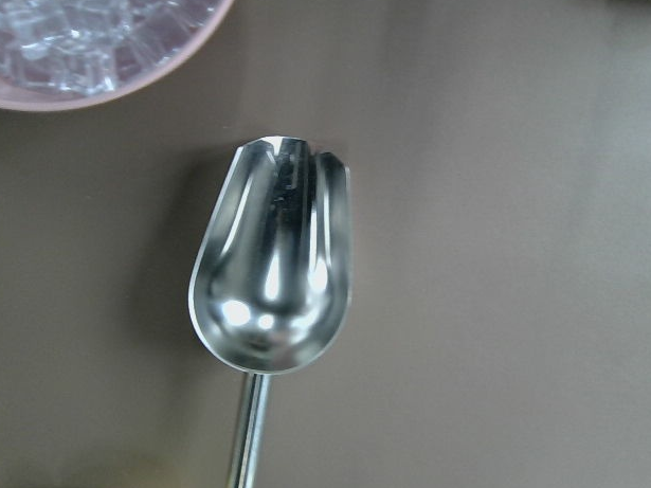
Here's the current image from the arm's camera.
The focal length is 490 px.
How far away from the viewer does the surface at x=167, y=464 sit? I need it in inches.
14.2 in.
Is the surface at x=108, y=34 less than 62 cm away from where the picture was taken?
Yes
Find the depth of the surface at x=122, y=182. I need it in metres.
0.317 m.
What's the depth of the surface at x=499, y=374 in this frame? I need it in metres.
Close to 0.365 m.
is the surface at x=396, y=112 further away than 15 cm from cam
Yes
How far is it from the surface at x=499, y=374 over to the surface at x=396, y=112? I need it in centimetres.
My estimate is 20.6 cm.
